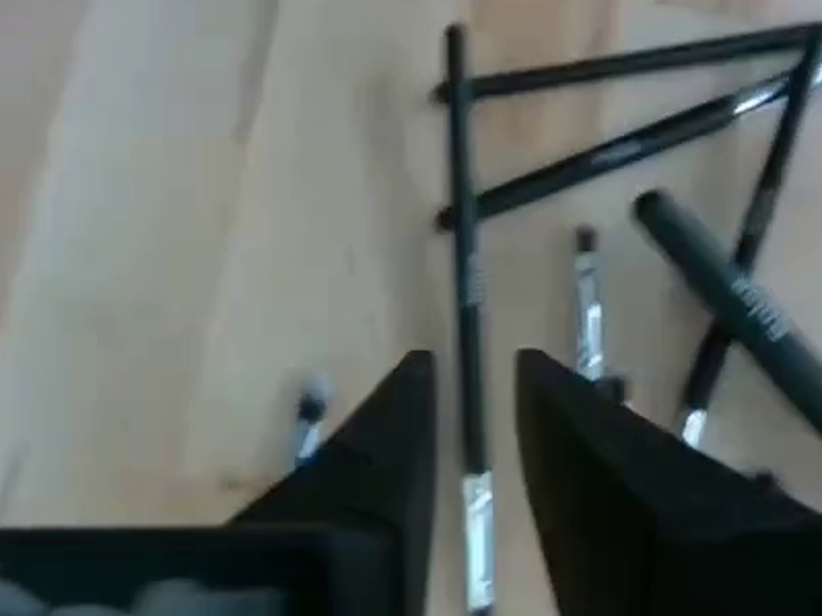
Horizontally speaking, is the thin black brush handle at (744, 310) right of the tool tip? Yes
